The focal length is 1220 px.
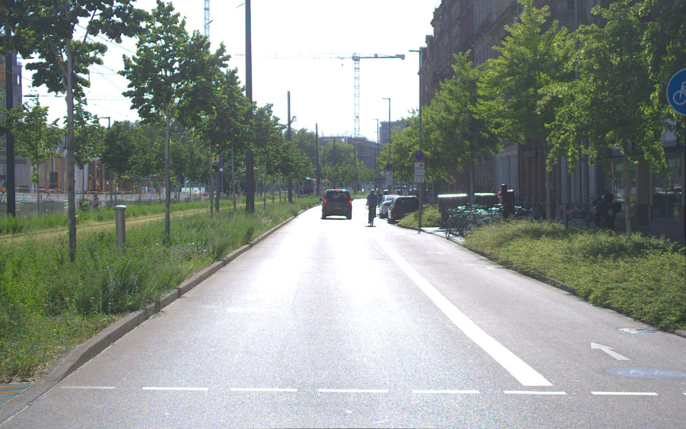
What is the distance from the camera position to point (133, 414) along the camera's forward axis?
27.8 feet

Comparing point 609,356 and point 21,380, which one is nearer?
point 21,380

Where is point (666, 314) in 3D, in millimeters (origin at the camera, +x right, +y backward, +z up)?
(4010, -15073, -1270)

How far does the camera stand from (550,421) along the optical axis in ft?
27.6

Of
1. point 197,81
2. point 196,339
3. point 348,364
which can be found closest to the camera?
point 348,364

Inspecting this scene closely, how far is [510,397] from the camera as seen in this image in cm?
963

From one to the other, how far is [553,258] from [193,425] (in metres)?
17.0

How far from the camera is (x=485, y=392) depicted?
976cm

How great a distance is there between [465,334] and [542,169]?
181 feet

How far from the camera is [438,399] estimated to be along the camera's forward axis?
369 inches

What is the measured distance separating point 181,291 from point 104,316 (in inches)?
114

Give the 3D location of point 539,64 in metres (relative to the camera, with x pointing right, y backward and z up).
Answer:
(5.78, -35.65, 4.21)

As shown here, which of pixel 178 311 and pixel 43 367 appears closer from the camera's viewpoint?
pixel 43 367

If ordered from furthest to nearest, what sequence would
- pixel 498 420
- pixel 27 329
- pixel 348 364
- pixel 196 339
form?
pixel 196 339 → pixel 27 329 → pixel 348 364 → pixel 498 420

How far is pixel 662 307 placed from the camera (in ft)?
50.6

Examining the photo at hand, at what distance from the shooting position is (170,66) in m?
26.3

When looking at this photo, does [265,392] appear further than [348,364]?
No

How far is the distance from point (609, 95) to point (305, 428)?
62.4 feet

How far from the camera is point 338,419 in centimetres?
846

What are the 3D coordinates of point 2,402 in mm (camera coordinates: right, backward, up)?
(-2424, -8771, -1365)

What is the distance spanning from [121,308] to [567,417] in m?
7.01

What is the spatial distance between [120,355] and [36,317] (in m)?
1.26

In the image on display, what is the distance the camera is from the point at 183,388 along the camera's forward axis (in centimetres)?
964
